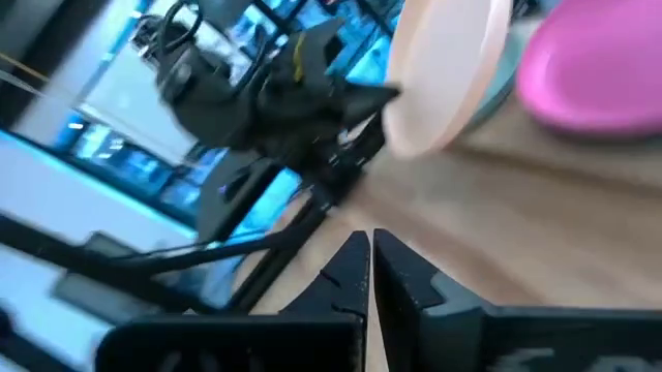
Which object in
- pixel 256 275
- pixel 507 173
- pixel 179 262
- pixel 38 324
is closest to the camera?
pixel 507 173

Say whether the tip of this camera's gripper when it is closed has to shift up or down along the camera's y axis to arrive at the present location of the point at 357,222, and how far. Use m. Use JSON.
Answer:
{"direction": "down", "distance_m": 0.041}

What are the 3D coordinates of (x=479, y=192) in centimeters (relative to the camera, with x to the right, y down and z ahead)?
(17.5, 0.6, 41.2)

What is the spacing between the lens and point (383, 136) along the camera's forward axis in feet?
2.123

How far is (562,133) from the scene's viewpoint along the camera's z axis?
31.7cm

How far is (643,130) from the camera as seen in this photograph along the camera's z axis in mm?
237

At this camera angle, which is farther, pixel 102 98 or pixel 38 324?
pixel 102 98

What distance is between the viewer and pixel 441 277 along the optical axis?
7.2 cm

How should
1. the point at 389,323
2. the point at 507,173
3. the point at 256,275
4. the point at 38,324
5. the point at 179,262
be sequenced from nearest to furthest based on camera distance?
the point at 389,323 < the point at 507,173 < the point at 179,262 < the point at 256,275 < the point at 38,324

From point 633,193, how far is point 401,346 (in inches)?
12.79

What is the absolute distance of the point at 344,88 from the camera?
13.91 inches

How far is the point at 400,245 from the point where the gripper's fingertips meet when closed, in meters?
0.019

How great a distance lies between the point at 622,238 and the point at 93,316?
2508 mm

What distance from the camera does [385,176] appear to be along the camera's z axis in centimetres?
58.4

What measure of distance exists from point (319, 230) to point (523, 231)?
0.380 meters

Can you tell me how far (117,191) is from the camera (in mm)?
3041

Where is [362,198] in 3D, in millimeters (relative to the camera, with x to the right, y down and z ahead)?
(46, 20, 597)

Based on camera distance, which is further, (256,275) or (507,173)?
(256,275)

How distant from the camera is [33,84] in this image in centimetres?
262.4

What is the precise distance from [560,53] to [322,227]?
0.456 meters

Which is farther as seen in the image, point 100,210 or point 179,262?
point 100,210

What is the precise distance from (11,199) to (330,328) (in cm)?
349.9

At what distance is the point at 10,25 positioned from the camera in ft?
7.941

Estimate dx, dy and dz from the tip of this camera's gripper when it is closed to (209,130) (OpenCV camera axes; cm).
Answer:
(-13.3, -7.3, 21.2)

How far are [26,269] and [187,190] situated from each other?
1.286 meters

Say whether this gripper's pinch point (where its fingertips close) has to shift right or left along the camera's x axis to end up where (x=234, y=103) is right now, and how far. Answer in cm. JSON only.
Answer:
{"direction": "left", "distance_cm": 10.8}

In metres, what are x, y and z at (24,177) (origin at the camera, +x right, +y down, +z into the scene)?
(-2.501, -0.083, 2.651)
